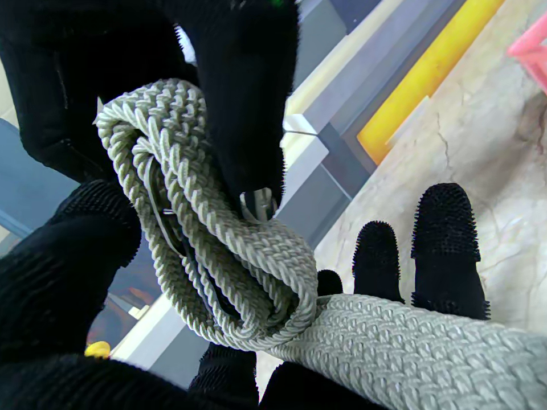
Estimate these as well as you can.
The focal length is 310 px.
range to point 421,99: 52.5 cm
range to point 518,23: 45.0 cm
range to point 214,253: 9.6 cm
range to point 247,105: 8.1 cm
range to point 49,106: 10.3 cm
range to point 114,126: 9.8 cm
